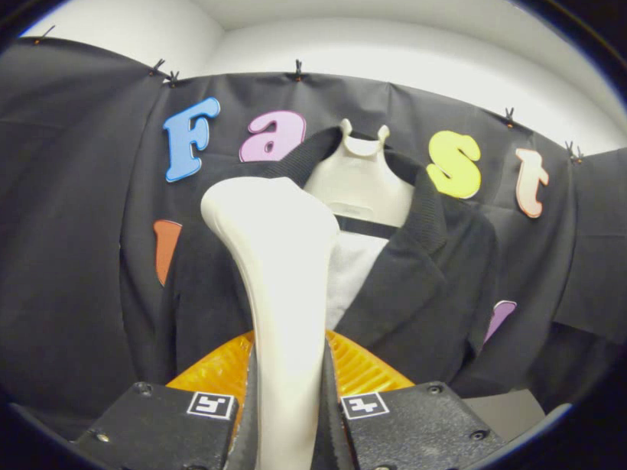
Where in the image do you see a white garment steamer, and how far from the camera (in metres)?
(281,290), 0.114 metres

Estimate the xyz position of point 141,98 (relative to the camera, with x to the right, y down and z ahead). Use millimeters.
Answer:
(-680, -647, 686)

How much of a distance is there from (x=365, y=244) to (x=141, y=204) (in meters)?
0.86

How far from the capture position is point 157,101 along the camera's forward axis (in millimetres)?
756

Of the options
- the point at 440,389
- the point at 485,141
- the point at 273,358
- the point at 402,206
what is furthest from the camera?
the point at 485,141

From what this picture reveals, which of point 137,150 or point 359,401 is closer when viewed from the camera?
point 359,401

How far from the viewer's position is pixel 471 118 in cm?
60.2

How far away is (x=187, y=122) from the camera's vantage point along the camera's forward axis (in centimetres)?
75.6

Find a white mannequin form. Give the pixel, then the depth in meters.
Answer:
(360,176), 0.263 meters

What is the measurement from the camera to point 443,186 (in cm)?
61.2

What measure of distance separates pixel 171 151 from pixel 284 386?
941 millimetres

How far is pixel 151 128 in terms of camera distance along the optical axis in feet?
2.47

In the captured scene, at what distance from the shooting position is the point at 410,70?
642 millimetres

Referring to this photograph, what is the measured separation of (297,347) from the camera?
0.338 ft

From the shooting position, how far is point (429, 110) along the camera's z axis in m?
0.62

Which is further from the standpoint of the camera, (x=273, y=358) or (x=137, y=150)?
(x=137, y=150)

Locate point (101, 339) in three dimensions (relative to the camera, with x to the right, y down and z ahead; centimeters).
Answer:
(-82.1, 47.4, 62.8)

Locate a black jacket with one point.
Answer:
(410,290)

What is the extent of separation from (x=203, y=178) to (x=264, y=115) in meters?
0.31

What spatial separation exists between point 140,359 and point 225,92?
1.31 meters
